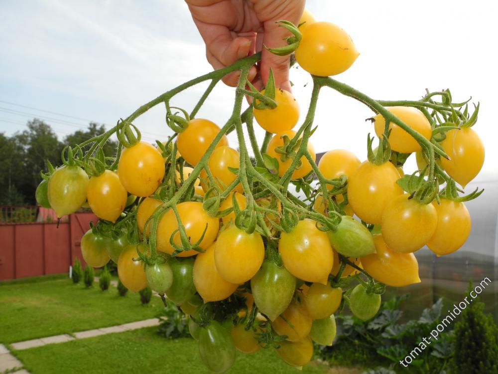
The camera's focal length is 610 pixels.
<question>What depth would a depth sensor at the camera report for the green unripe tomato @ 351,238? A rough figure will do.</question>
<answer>37 centimetres</answer>
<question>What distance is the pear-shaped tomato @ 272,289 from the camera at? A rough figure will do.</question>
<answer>39 centimetres</answer>
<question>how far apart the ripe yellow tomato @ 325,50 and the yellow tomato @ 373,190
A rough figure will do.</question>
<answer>10 centimetres</answer>
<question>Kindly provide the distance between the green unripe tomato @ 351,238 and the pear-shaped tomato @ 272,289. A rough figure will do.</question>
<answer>6 centimetres</answer>
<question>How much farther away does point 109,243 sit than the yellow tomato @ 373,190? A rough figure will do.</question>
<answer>9 centimetres</answer>
